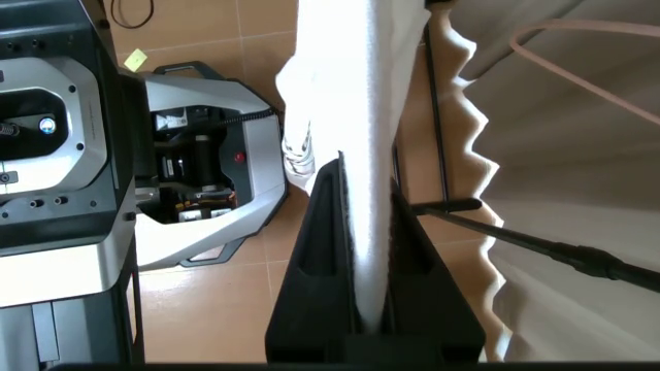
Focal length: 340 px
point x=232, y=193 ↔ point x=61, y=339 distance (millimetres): 673
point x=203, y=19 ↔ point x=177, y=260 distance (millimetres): 798
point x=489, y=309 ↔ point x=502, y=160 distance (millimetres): 551
